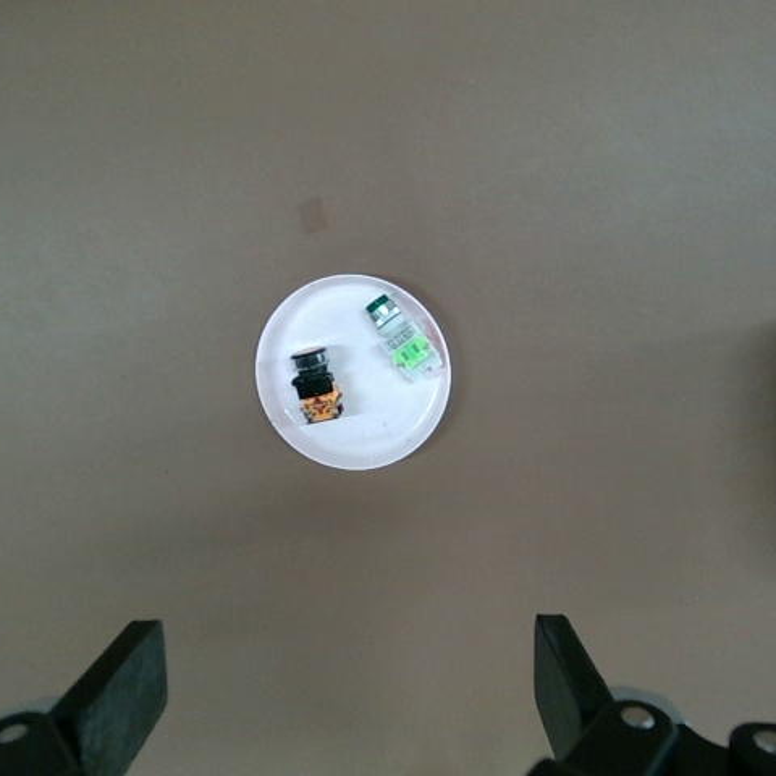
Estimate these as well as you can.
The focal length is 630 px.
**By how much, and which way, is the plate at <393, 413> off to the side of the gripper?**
My estimate is 0.010 meters right.

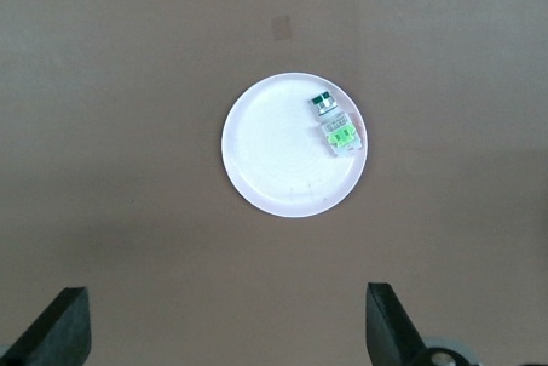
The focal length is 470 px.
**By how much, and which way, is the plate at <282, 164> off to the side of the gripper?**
My estimate is 0.038 meters right.

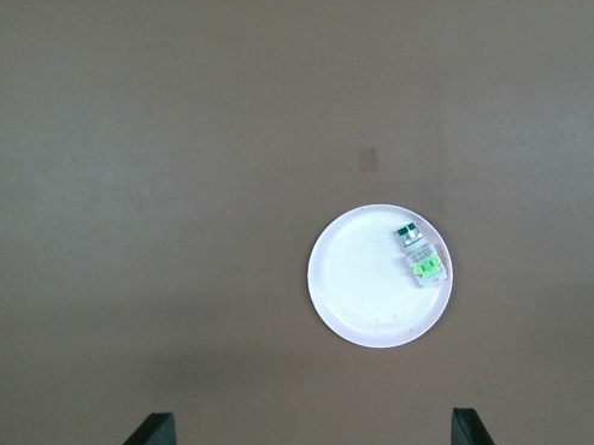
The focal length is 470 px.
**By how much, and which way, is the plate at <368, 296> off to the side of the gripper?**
My estimate is 0.038 meters right.

